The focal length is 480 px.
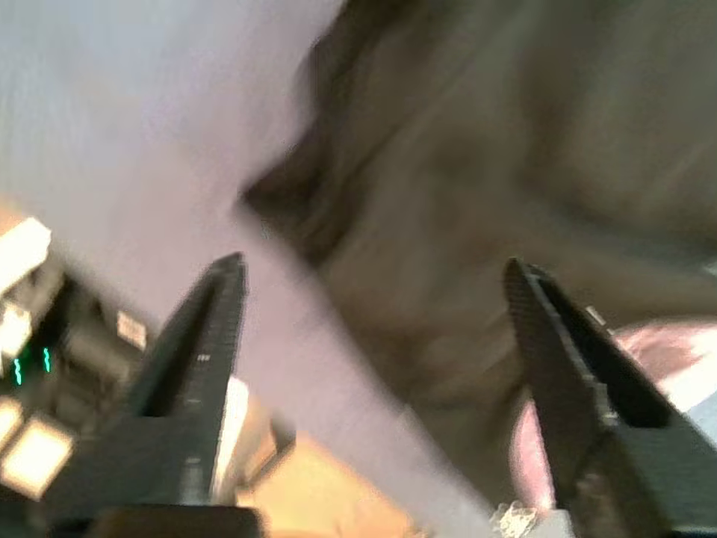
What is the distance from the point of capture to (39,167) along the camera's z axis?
0.691 feet

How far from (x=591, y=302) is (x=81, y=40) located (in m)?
0.251

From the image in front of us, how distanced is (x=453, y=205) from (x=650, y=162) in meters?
0.082

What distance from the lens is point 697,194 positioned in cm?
21.0

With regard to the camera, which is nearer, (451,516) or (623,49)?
(623,49)

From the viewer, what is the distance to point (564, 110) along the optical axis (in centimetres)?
19.6

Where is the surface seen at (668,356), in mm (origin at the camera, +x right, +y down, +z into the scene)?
(151, 43, 242)

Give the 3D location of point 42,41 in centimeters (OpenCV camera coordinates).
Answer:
(-12.8, -9.2, 18.8)

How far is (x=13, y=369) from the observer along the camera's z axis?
66.1 cm

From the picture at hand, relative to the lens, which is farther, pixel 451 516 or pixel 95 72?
pixel 451 516

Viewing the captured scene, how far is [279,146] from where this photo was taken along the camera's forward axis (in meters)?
0.202

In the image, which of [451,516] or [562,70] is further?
[451,516]

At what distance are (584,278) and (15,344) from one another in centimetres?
72.2

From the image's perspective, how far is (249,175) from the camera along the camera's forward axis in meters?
0.207

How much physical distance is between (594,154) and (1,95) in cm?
25.1

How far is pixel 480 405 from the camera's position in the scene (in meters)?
0.251

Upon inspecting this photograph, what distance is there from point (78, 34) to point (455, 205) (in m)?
0.169

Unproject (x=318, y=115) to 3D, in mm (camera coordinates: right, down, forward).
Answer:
(-17, -63, 197)

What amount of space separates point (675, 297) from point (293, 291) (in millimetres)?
177

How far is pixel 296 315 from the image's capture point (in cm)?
23.3

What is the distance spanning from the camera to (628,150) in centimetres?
20.3
